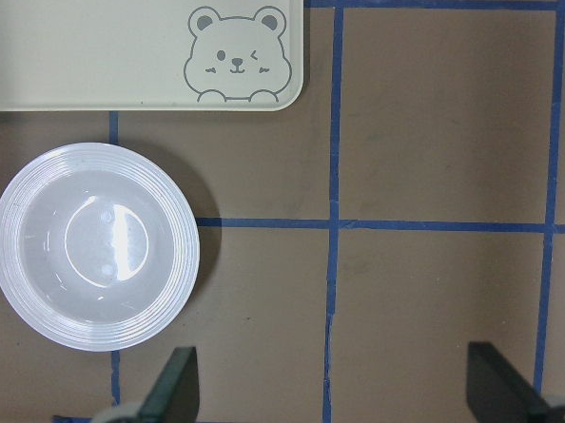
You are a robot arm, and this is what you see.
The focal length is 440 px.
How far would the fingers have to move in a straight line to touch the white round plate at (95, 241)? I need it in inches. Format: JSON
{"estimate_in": 16.0}
